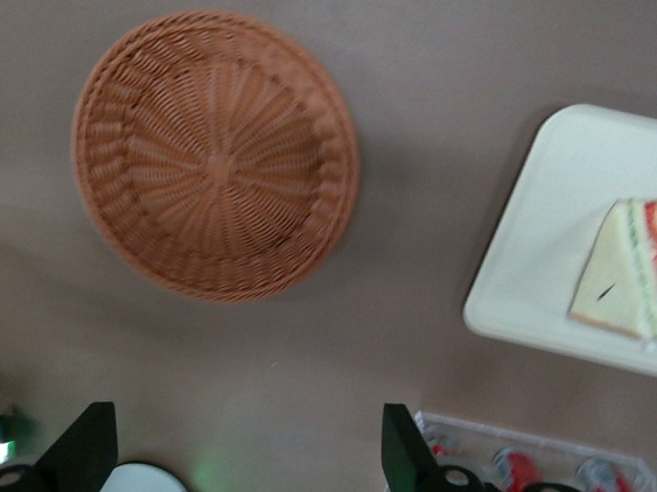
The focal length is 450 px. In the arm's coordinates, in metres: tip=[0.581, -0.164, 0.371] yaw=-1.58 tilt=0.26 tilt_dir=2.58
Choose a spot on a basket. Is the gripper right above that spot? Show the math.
Basket: at (217, 153)
Spot straight below the gripper: (318, 190)
Gap right in the picture ~ -0.109 m
Gap up in the picture ~ 0.039 m
Picture right, in the arm's axes = (cos(yaw), sin(yaw)) = (cos(-1.58), sin(-1.58)) = (-0.009, -1.000)
Picture up, in the arm's axes = (-sin(yaw), cos(yaw)) = (1.000, -0.009)
Move = gap right * picture right + gap up * picture up = -0.109 * (-0.009, -1.000) + 0.039 * (1.000, -0.009) = (0.040, 0.109) m
New position = tip + move = (0.581, -0.164) + (0.040, 0.109) = (0.621, -0.055) m
Length of the move = sqrt(0.040**2 + 0.109**2) = 0.116 m
Lined up (within 0.02 m)? 0.116 >= 0.02, so no
